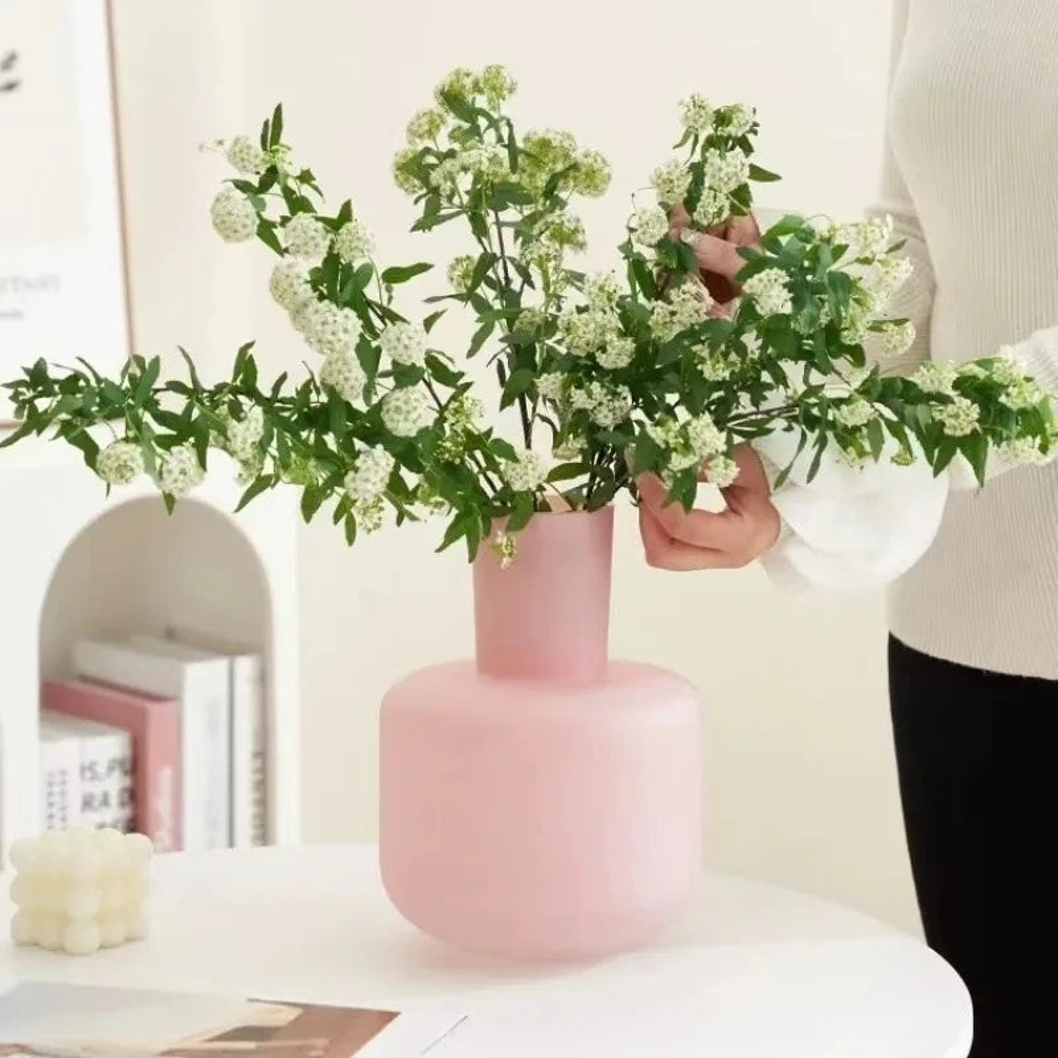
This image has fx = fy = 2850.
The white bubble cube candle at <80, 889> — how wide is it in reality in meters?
0.06
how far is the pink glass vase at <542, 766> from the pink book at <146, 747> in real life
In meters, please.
0.62
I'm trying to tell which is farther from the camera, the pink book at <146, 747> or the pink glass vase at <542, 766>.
pink book
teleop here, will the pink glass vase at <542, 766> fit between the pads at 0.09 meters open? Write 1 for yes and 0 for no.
0
